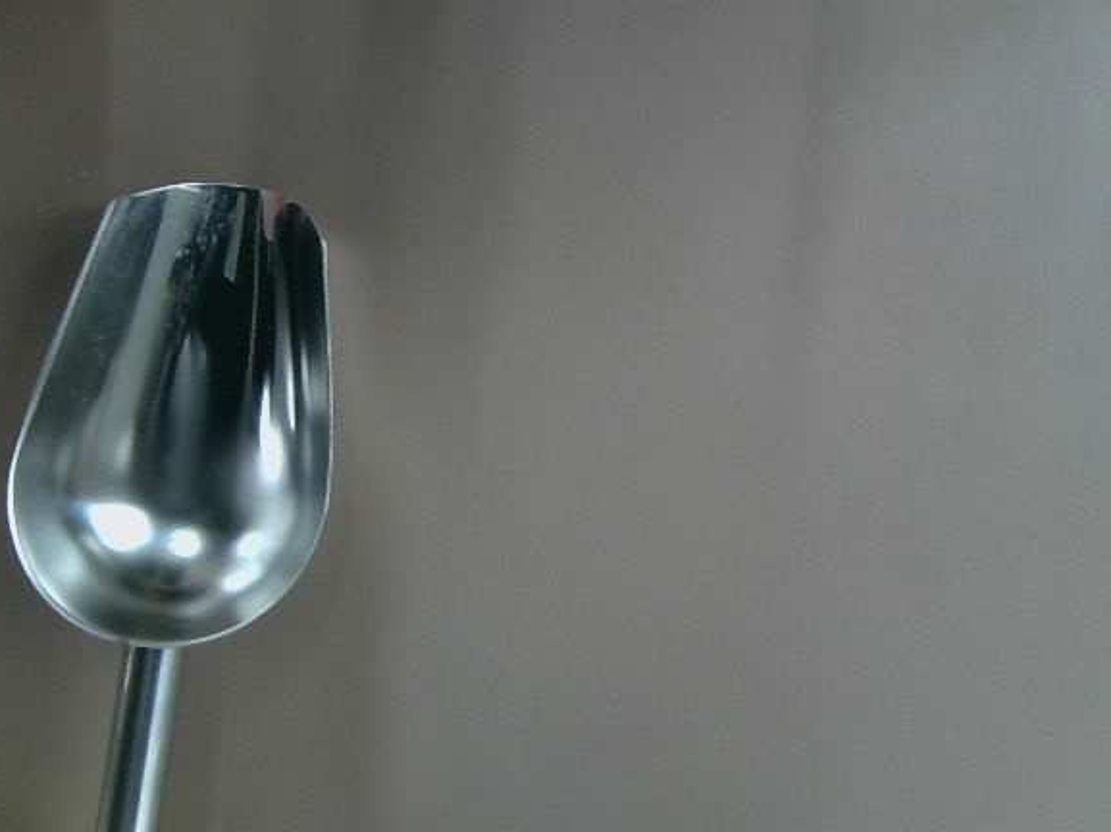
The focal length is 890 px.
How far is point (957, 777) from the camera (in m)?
0.361
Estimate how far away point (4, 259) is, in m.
0.306
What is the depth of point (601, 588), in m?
0.338
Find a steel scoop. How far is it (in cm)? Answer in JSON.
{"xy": [178, 430], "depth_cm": 29.0}
